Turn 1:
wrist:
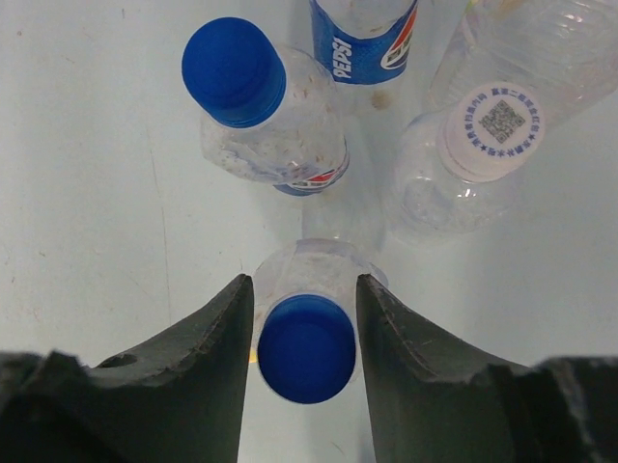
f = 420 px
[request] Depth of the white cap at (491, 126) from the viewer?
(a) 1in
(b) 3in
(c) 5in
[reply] (c)
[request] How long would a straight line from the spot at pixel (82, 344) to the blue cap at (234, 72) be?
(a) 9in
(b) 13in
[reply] (b)
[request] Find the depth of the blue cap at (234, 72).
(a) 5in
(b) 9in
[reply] (a)
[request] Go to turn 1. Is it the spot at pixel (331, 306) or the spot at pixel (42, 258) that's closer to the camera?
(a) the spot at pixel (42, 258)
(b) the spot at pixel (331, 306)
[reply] (b)
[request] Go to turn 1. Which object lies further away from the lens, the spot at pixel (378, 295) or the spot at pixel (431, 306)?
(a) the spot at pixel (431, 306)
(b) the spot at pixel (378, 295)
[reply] (a)
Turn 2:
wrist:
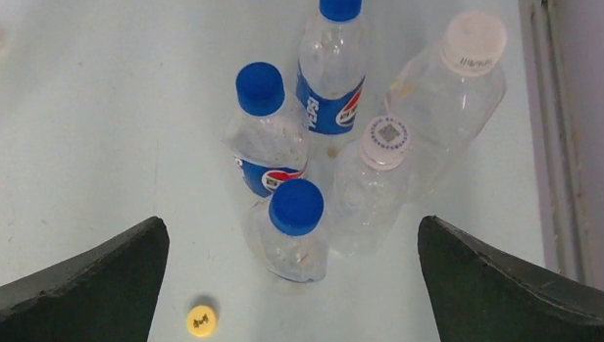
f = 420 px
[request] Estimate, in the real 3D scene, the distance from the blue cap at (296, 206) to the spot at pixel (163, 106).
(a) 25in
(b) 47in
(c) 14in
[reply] (c)
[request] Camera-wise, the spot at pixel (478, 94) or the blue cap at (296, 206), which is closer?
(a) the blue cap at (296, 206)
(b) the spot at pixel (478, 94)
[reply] (a)
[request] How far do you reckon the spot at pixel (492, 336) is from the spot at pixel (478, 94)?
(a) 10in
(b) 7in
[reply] (a)
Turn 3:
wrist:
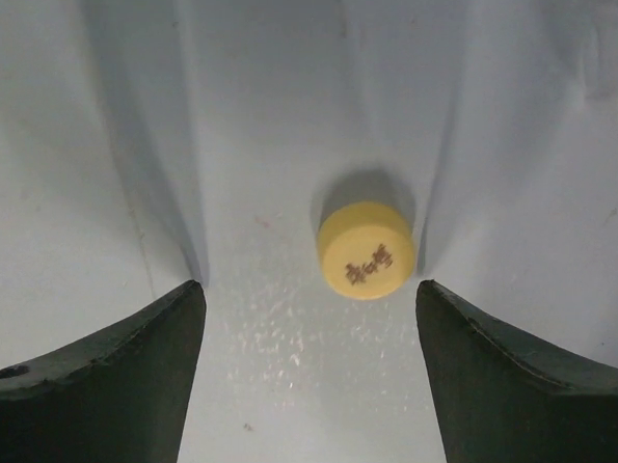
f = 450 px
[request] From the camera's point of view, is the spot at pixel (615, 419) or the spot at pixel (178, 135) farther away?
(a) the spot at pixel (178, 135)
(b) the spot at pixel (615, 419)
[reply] (a)
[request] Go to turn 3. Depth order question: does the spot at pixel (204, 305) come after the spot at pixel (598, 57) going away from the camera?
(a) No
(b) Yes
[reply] (b)
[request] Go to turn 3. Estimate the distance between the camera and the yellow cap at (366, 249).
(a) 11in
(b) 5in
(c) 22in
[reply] (b)
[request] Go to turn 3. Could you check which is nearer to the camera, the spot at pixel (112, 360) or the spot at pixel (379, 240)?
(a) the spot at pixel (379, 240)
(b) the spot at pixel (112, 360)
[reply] (b)
